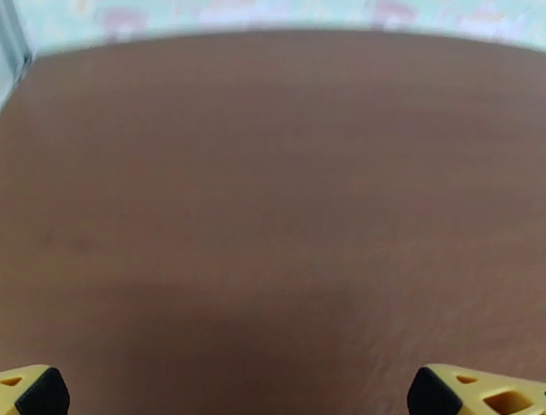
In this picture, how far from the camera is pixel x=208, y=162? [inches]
The depth is 10.7 in.

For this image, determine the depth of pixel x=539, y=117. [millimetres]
309 mm from the camera.

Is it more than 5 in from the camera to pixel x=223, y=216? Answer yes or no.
yes

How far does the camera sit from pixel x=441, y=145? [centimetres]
About 28.2 cm from the camera.

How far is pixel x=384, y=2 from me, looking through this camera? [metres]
Its depth is about 0.410 m.

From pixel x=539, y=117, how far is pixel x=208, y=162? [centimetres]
Looks like 30.5 cm.

